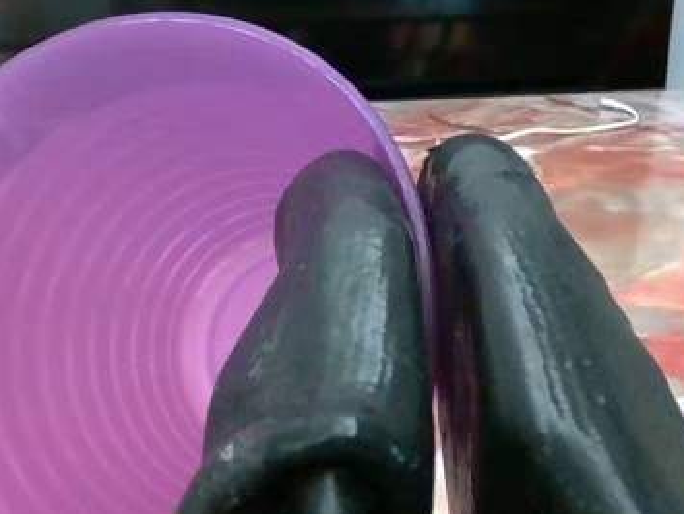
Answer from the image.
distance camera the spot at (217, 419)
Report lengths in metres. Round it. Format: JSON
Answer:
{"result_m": 0.07}
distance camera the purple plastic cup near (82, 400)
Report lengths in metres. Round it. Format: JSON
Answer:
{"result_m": 0.13}
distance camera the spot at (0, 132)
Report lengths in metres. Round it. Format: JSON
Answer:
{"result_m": 0.11}
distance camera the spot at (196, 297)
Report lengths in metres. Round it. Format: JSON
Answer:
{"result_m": 0.15}
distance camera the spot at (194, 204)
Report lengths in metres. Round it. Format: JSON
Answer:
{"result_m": 0.14}
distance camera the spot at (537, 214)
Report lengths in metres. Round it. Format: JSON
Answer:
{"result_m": 0.08}
